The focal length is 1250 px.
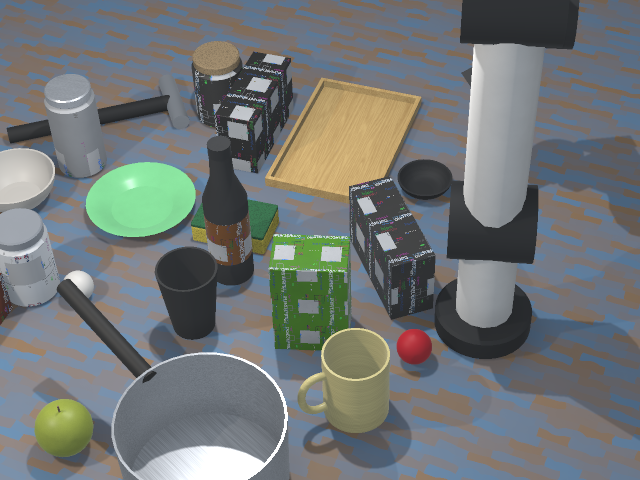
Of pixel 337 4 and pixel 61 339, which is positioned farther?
pixel 337 4

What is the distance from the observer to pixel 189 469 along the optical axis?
150.5cm

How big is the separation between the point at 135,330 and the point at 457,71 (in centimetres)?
72.5

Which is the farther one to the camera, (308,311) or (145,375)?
(308,311)

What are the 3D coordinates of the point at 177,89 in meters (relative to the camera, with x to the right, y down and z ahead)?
(-0.228, -0.241, 2.005)

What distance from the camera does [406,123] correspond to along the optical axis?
1937 millimetres

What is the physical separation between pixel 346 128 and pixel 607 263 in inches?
18.36

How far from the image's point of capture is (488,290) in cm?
156.1

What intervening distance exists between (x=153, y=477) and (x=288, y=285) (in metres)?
0.284

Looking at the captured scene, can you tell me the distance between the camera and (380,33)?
2132 mm

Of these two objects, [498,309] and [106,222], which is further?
[106,222]

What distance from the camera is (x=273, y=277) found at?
1.544m

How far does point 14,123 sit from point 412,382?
80.8cm

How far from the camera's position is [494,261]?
1525 mm

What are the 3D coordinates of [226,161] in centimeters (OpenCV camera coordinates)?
(-11.9, -10.0, 158.9)

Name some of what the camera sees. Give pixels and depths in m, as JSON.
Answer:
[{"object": "bowl", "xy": [424, 179], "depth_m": 1.861}, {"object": "tray", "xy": [343, 139], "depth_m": 1.933}]

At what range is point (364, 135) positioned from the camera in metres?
1.938

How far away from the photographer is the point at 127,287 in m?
1.727
